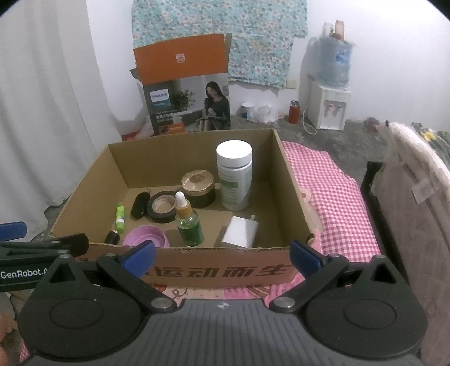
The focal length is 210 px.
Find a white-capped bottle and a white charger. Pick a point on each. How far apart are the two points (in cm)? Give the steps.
White-capped bottle: pixel (235, 174), depth ~ 28.5 cm
White charger: pixel (240, 232), depth ~ 27.4 cm
Offset across the image ~ 7.8 cm
Depth offset = 28.5 - 27.4 = 1.1 cm
Distance = sqrt(offset across the image**2 + depth offset**2) = sqrt(7.8**2 + 1.1**2) = 7.9 cm
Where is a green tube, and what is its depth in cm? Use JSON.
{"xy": [120, 217], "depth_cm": 32.5}
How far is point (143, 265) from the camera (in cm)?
10.1
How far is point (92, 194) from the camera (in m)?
0.281
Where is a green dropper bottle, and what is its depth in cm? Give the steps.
Position in the image: (189, 222)
Opposite edges: (176, 222), (197, 216)
Size in the image = sqrt((197 - 176)**2 + (222 - 216)**2) = 22 px
True size ~ 2.8 cm
Distance = focal length * true size / size in the image = 210 * 2.8 / 22 = 26.7 cm
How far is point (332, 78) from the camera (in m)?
1.174
